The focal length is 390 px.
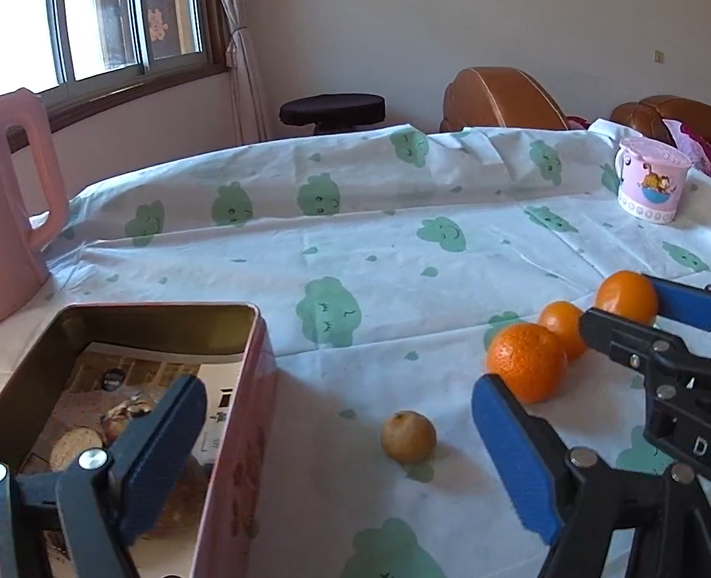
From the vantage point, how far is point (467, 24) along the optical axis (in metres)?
1.918

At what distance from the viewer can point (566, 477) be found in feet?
0.224

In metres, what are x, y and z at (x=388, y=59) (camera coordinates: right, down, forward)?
(0.221, -1.432, 2.117)

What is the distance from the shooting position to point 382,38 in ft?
6.700

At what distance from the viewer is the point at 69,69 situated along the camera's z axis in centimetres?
93.6

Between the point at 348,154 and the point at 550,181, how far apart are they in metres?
0.247

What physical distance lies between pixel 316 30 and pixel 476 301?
2426 mm

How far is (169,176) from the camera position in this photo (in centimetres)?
37.9

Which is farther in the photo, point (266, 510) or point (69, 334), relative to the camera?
point (69, 334)

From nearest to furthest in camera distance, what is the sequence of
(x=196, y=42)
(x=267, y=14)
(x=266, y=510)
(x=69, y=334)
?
(x=266, y=510)
(x=69, y=334)
(x=196, y=42)
(x=267, y=14)

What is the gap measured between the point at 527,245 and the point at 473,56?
2297 millimetres

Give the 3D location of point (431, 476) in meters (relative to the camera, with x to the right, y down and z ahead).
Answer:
(0.037, 0.088, 0.165)

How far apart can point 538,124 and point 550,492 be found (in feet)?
4.472

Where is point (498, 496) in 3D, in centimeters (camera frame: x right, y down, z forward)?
(6.7, 9.6, 15.2)

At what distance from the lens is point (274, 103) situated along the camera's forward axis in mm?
2308

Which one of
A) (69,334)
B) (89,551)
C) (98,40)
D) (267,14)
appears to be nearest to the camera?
(89,551)

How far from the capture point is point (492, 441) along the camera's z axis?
10.0 cm

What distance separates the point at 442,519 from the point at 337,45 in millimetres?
2537

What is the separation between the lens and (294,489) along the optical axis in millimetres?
163

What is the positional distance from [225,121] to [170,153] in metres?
0.579

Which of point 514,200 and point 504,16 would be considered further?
point 504,16

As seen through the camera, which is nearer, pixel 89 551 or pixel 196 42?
pixel 89 551

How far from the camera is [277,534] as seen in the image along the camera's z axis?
143 millimetres
